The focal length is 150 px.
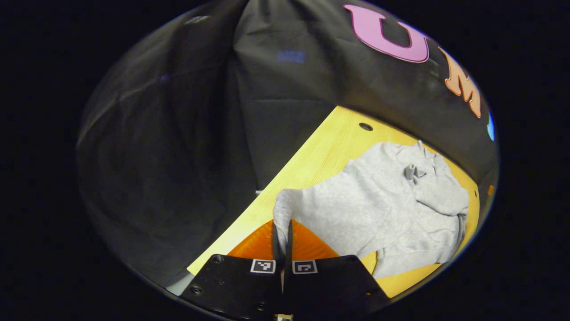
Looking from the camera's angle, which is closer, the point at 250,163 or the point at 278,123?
the point at 278,123

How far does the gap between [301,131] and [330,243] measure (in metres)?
0.545

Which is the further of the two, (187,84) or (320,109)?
(320,109)

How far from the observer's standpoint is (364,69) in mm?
335

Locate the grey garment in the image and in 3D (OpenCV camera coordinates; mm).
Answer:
(379, 200), at (163, 73, 199)

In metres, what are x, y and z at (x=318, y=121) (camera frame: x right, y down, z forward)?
(0.145, -0.199, 0.578)

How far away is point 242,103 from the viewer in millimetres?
524

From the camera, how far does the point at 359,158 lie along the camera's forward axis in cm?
29.3

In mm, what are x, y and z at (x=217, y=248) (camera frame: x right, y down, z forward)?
(-95, 139, 151)

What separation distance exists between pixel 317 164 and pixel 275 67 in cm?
42.0

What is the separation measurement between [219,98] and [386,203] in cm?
55.1

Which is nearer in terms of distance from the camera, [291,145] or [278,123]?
[278,123]

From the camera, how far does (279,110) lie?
0.549 metres

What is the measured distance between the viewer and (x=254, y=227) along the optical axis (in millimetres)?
185

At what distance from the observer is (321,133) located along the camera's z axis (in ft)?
1.262

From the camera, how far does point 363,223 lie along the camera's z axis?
0.570 ft

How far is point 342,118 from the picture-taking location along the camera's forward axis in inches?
18.20

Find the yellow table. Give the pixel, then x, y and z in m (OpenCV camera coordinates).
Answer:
[321, 152], at (0.086, -0.028, 0.322)

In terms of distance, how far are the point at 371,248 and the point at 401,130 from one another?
21.95 inches
